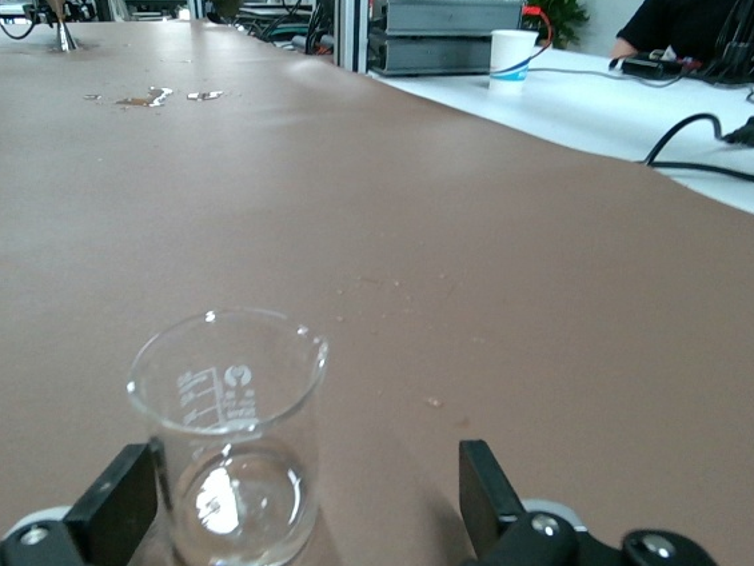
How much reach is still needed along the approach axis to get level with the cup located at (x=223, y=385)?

Roughly 2.0 cm ahead of the tips.

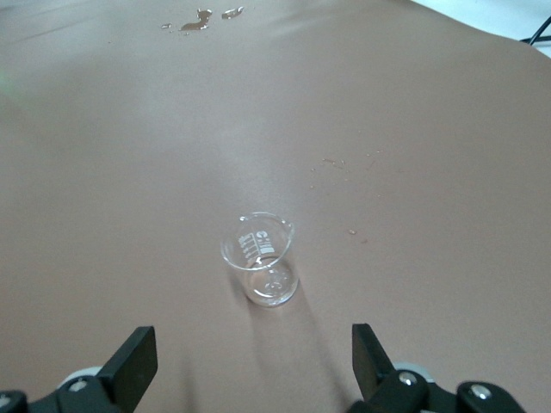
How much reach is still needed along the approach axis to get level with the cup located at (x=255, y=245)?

Roughly 13.2 cm ahead of the tips.

